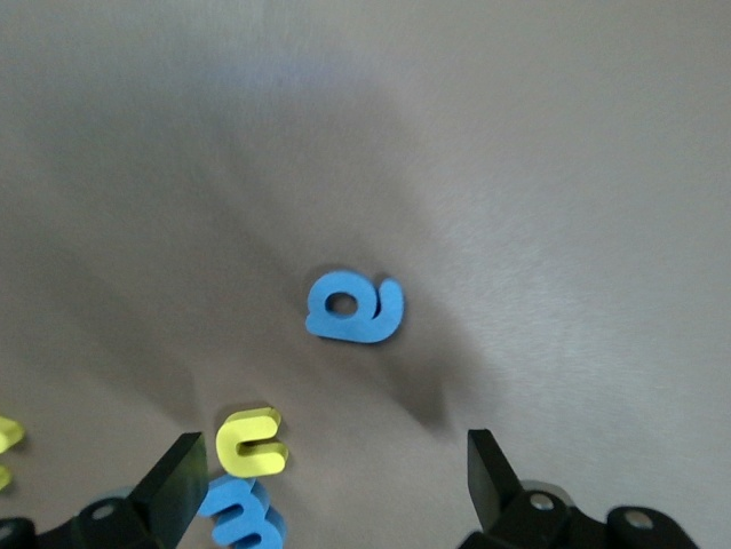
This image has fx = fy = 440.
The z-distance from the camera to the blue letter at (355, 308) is 16.0cm.
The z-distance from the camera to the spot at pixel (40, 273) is 16.3cm.
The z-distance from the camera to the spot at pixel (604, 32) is 14.6cm.
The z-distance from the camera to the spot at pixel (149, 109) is 15.3cm.
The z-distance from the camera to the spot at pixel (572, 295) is 15.9cm.
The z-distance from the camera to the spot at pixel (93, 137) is 15.5cm.
